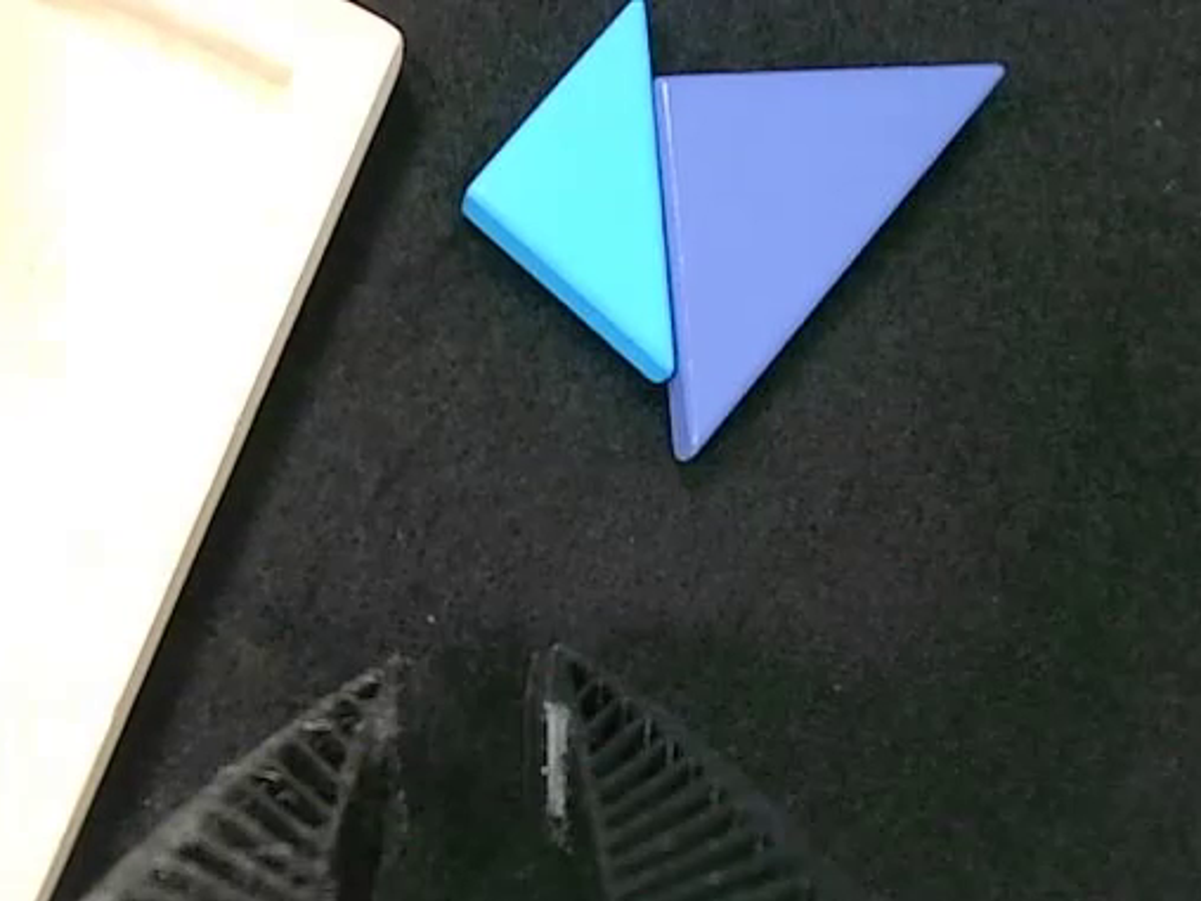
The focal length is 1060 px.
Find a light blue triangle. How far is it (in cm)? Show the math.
Pixel: (580, 199)
Edge pixels: (461, 205), (659, 190)
Span in pixels = sqrt((659 - 461)^2 + (205 - 190)^2) = 199 px
True span: about 2.6 cm
Distance from the camera = focal length * true span / span in pixels = 1060 * 2.6 / 199 = 13.8 cm
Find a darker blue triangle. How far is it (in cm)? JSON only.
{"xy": [805, 178], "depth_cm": 14.2}
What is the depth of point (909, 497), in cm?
15.2
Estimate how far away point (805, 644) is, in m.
0.150
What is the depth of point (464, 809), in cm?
14.3
